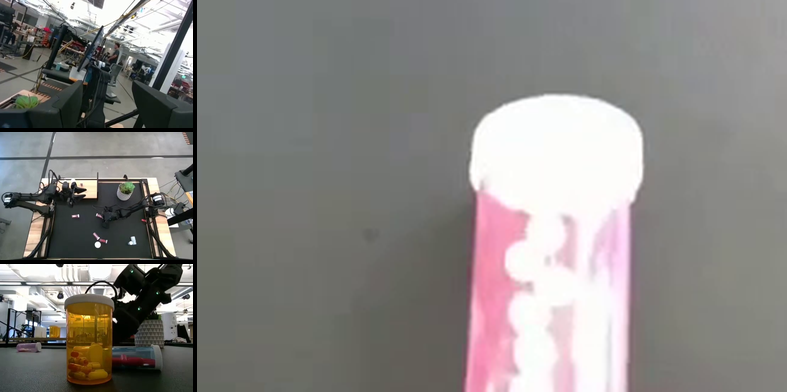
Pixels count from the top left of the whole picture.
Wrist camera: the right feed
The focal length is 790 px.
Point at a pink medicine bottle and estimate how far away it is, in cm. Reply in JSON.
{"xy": [547, 340], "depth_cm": 10.4}
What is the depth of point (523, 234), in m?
0.109
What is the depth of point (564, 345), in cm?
10.4
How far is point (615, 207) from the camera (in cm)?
11.2
